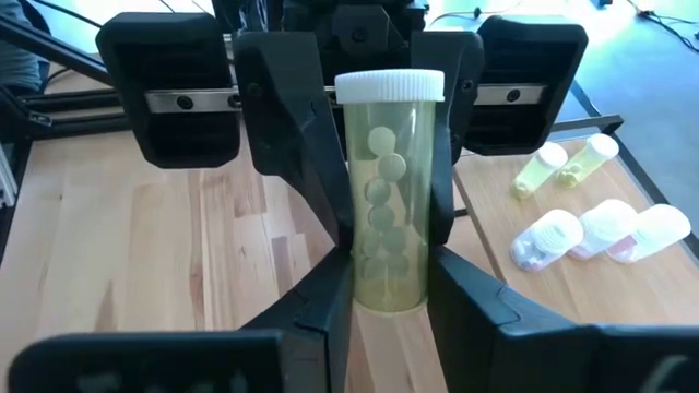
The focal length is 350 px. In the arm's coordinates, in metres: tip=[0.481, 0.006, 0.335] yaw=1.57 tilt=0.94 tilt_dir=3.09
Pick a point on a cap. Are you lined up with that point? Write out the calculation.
Cap: at (409, 85)
Going straight down, the gripper lands at: (390, 256)
Gap right in the picture: about 0.000 m
Gap up in the picture: about 0.025 m
Picture right, in the arm's axes = (cos(yaw), sin(yaw)) = (cos(1.57), sin(1.57)) = (0.001, 1.000)
Picture up, in the arm's axes = (-sin(yaw), cos(yaw)) = (-1.000, 0.001)
Move = gap right * picture right + gap up * picture up = 0.000 * (0.001, 1.000) + 0.025 * (-1.000, 0.001) = (-0.025, 0.000) m
New position = tip + move = (0.481, 0.006) + (-0.025, 0.000) = (0.456, 0.006) m
Length of the move = sqrt((-0.025)^2 + 0.000^2) = 0.025 m
Lined up (within 0.02 m)? 0.025 >= 0.02, so no
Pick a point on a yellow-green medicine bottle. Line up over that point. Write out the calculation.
Yellow-green medicine bottle: at (549, 158)
Going straight down, the gripper lands at: (390, 256)
Gap right in the picture: about 0.171 m
Gap up in the picture: about 0.155 m
Picture right, in the arm's axes = (cos(yaw), sin(yaw)) = (cos(1.57), sin(1.57)) = (0.001, 1.000)
Picture up, in the arm's axes = (-sin(yaw), cos(yaw)) = (-1.000, 0.001)
Move = gap right * picture right + gap up * picture up = 0.171 * (0.001, 1.000) + 0.155 * (-1.000, 0.001) = (-0.155, 0.171) m
New position = tip + move = (0.481, 0.006) + (-0.155, 0.171) = (0.326, 0.177) m
Length of the move = sqrt((-0.155)^2 + 0.171^2) = 0.231 m
Lined up before moving (within 0.02 m)? 0.231 >= 0.02, so no
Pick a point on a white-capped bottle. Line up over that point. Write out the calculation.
White-capped bottle: at (607, 222)
Going straight down, the gripper lands at: (390, 256)
Gap right in the picture: about 0.207 m
Gap up in the picture: about 0.096 m
Picture right, in the arm's axes = (cos(yaw), sin(yaw)) = (cos(1.57), sin(1.57)) = (0.001, 1.000)
Picture up, in the arm's axes = (-sin(yaw), cos(yaw)) = (-1.000, 0.001)
Move = gap right * picture right + gap up * picture up = 0.207 * (0.001, 1.000) + 0.096 * (-1.000, 0.001) = (-0.096, 0.207) m
New position = tip + move = (0.481, 0.006) + (-0.096, 0.207) = (0.385, 0.213) m
Length of the move = sqrt((-0.096)^2 + 0.207^2) = 0.228 m
Lined up before moving (within 0.02 m)? 0.228 >= 0.02, so no
